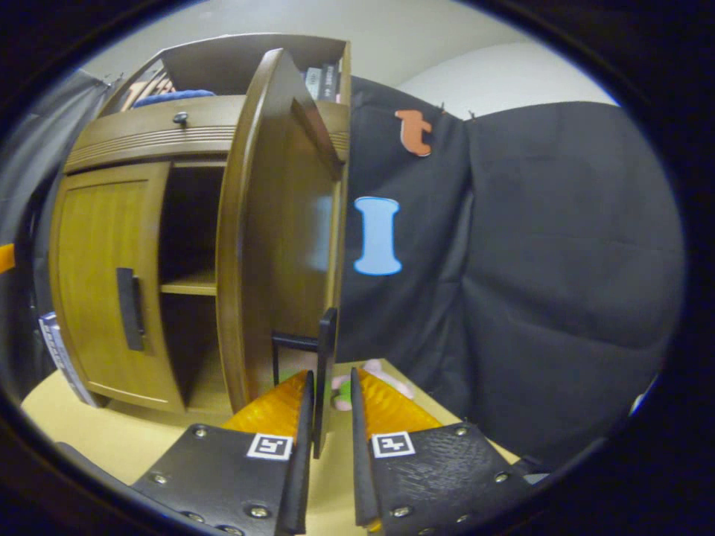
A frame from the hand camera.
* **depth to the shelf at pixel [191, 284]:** 11.9in
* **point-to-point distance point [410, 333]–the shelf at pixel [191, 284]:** 32.5in
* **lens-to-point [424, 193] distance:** 35.0in
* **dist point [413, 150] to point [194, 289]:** 37.9in
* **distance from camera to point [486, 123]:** 35.8in
